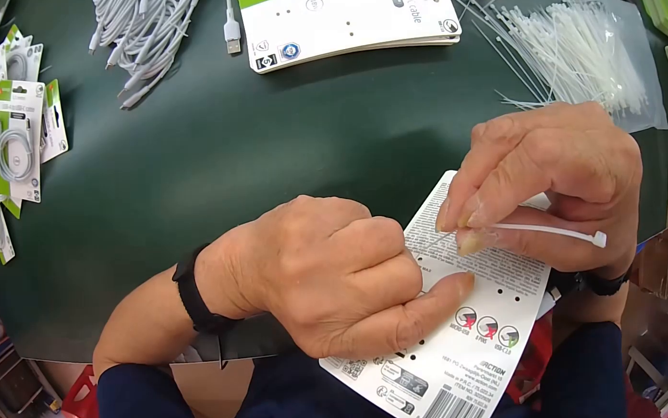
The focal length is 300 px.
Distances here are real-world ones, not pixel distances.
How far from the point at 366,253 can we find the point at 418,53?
20.1cm

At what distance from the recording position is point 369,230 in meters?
0.14

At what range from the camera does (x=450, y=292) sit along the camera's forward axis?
0.14 meters

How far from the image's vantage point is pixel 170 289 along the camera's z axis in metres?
0.20

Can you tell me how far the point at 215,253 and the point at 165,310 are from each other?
0.247ft

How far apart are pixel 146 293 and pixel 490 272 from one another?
26.3 cm

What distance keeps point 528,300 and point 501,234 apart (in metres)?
0.05

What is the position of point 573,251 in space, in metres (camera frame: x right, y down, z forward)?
(0.111, 0.016, 0.104)

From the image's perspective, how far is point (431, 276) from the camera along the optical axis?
16.0 cm

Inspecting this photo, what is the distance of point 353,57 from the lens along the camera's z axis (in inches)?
9.28

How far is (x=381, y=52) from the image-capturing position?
23.5 cm

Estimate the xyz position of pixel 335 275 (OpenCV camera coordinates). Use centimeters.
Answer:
(0.1, 3.0, 13.3)

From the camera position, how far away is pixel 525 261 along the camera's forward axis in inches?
5.73

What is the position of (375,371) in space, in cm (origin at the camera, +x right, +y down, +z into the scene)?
(2.2, 8.2, 13.5)

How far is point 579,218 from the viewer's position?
9.9 cm

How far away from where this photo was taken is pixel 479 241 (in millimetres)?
116
